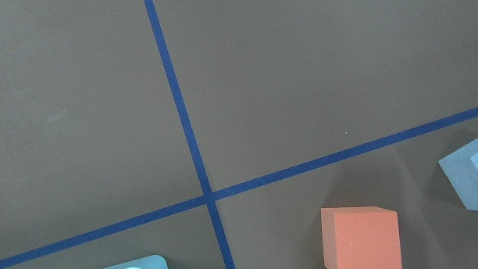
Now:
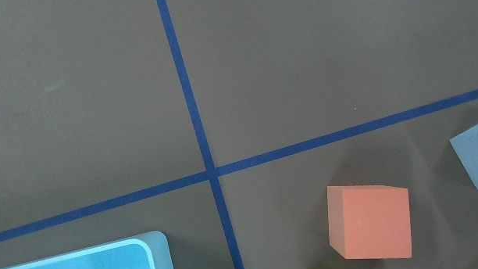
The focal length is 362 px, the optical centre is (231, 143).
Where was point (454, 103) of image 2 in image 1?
[442, 125]
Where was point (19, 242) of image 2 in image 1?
[23, 268]
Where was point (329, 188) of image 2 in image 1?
[322, 210]
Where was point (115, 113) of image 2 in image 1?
[116, 141]
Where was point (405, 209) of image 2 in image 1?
[395, 232]
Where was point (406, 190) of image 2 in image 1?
[395, 212]
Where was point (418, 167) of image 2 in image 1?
[408, 188]
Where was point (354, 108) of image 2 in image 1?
[345, 132]
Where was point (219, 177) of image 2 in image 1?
[217, 201]
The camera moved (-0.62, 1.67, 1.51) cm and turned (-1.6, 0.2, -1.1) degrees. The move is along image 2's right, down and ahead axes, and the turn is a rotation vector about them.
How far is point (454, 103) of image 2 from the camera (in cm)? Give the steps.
Same point in image 1: (442, 125)
Lens distortion: small
With the camera's turn undone = (442, 125) rotated by (1.6, -0.2, 1.1) degrees = (441, 119)
Parallax in y = 119 - 103 = 16 px
Pixels from centre = 119 - 143 = -24 px
Depth = (focal length * move down - pixels from centre * move ahead) / parallax = (362 * 1.67 - (-24) * 1.51) / 16 = (604.54 - (-36.24)) / 16 = 640.78 / 16 = 40.0 cm
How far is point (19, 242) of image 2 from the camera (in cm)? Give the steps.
Same point in image 1: (23, 268)
Lens distortion: small
With the camera's turn undone = (23, 268) rotated by (1.6, -0.2, 1.1) degrees = (21, 253)
Parallax in y = 253 - 242 = 11 px
Pixels from centre = 253 - 143 = 110 px
Depth = (focal length * move down - pixels from centre * move ahead) / parallax = (362 * 1.67 - 110 * 1.51) / 11 = (604.54 - 166.1) / 11 = 438.44 / 11 = 39.9 cm
